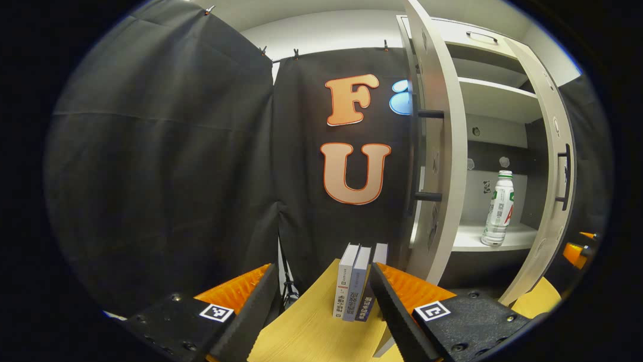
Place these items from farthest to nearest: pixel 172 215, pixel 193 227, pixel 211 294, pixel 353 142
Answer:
pixel 353 142, pixel 193 227, pixel 172 215, pixel 211 294

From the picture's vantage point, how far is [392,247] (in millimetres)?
791

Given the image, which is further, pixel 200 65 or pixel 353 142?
pixel 353 142

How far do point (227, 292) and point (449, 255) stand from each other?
0.176 metres

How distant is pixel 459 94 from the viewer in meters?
0.119

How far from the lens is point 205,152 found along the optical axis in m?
0.549

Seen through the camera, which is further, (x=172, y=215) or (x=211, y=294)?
(x=172, y=215)

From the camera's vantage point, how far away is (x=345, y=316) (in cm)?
41.5

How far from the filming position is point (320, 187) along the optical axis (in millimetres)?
902

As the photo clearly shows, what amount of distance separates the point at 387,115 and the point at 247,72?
68.5 centimetres

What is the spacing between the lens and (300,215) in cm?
93.2

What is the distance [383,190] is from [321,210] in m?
0.317

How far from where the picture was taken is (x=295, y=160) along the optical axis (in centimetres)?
92.2

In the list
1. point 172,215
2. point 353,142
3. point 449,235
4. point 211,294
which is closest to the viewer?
point 211,294

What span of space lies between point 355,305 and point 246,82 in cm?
102.9

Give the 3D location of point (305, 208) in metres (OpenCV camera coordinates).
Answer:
(-0.079, 0.154, 0.941)

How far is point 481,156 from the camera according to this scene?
48.1cm

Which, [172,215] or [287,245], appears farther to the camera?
[287,245]

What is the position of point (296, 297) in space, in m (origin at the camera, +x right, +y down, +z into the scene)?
(-0.163, 0.855, 1.003)

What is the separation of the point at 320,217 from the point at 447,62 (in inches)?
34.29

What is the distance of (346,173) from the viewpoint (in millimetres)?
841

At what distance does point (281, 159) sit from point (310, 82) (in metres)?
0.504

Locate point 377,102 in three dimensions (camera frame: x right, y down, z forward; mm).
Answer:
(251, -403, 770)
